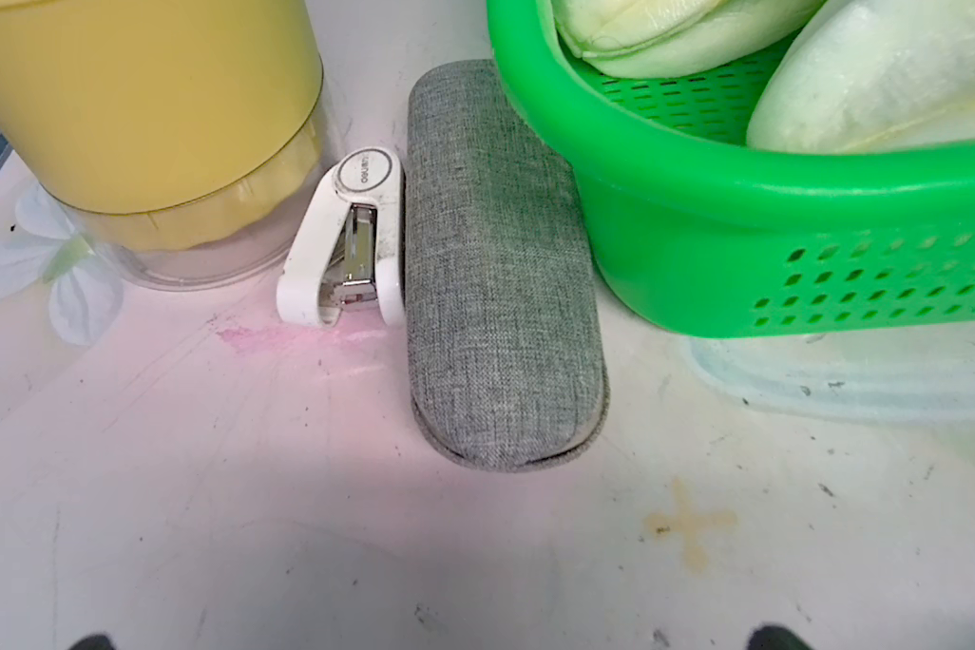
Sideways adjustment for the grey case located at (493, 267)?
It comes to 2 cm right.
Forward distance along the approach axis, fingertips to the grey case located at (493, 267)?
11 cm in the pointing direction.
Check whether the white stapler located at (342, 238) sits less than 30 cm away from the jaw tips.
Yes
